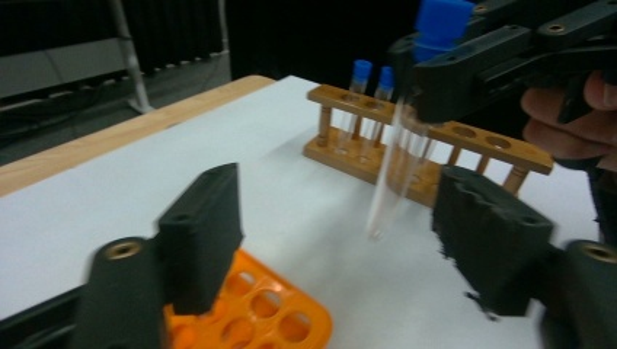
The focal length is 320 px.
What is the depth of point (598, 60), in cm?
10.0
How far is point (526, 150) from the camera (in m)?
0.279
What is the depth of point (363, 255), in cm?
28.3
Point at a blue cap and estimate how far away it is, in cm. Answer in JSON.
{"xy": [444, 15], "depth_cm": 10.6}
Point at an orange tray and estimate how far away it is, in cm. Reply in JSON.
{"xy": [264, 316], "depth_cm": 18.7}
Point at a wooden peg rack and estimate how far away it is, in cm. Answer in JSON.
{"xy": [498, 147], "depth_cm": 28.3}
